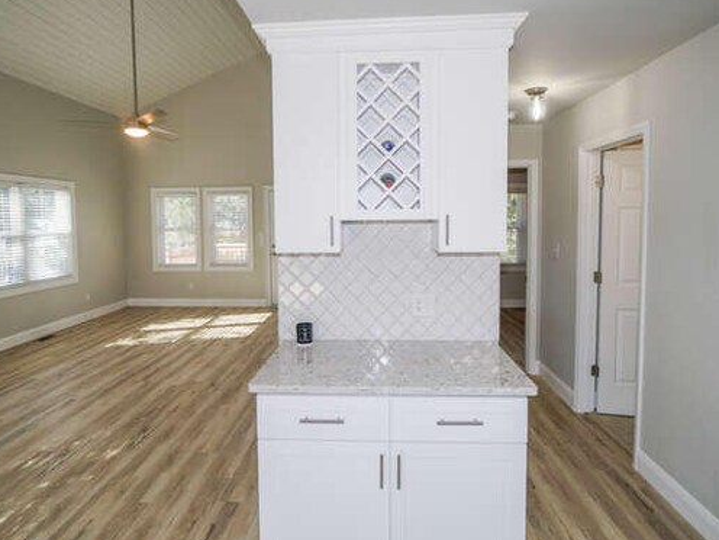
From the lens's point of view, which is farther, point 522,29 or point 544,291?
point 544,291

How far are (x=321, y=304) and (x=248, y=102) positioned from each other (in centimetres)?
648

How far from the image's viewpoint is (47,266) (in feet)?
20.3

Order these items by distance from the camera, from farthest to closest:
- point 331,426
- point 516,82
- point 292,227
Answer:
1. point 516,82
2. point 292,227
3. point 331,426

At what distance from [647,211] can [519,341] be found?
3.44 meters

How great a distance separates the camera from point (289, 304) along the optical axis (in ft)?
7.72

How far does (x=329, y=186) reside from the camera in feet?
6.76

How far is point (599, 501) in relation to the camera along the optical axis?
2.48 meters

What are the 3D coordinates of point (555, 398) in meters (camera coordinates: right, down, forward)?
(1.73, 1.13, 3.94)

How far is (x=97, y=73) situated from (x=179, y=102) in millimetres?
1861

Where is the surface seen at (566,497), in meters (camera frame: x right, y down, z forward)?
(1.16, 1.27, 2.51)

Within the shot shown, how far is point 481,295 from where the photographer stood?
228 centimetres

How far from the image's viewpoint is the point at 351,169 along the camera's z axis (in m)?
2.04

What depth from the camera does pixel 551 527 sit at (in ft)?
7.41

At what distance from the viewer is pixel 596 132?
3.28 meters

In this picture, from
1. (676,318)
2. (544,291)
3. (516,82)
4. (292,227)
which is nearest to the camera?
(292,227)

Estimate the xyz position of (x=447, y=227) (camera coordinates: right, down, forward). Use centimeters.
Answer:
(40, -19, 203)

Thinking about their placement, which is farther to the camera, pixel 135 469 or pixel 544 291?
pixel 544 291

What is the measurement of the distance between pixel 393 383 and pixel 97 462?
2.31 m

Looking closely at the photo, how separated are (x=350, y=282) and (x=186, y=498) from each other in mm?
1533

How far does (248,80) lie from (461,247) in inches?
273

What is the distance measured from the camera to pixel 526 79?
2.94 m

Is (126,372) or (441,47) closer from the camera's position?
(441,47)
